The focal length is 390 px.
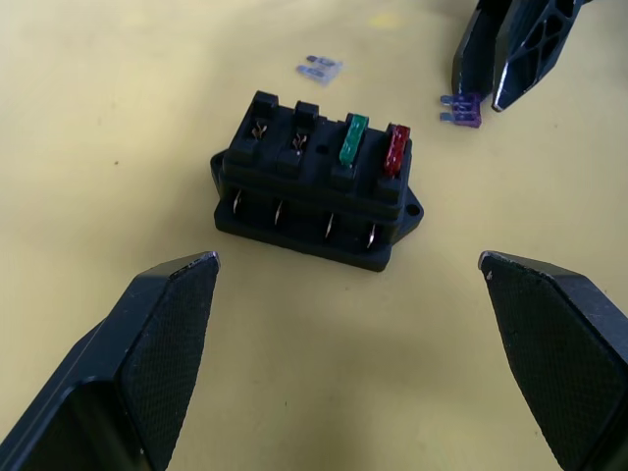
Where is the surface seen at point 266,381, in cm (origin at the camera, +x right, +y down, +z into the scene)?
(-1.3, 4.5, 11.2)

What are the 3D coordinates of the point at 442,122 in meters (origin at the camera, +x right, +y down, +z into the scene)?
(0.063, -0.051, 0.181)

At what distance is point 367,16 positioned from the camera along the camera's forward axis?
8.76 inches

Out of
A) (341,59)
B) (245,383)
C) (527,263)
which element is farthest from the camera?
(341,59)

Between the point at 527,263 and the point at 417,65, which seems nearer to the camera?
the point at 527,263

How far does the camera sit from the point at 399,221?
124 millimetres

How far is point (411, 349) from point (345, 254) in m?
0.04

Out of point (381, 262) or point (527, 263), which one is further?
point (381, 262)

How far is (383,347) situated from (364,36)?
172mm

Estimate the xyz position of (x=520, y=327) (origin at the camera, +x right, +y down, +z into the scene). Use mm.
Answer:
(47, 22, 83)

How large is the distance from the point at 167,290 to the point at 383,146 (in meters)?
0.09

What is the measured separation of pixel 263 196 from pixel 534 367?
0.300ft

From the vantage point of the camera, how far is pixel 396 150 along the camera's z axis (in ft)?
0.40

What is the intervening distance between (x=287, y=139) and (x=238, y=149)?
1.7 cm

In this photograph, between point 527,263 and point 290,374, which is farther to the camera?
point 290,374

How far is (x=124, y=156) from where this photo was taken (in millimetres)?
156

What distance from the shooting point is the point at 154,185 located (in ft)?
0.49

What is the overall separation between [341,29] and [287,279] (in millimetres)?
154

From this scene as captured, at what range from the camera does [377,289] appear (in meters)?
0.14

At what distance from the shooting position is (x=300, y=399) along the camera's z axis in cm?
11.2

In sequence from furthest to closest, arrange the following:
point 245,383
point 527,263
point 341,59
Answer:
point 341,59, point 245,383, point 527,263

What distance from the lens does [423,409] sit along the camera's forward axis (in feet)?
0.37

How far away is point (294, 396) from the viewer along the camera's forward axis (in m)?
0.11
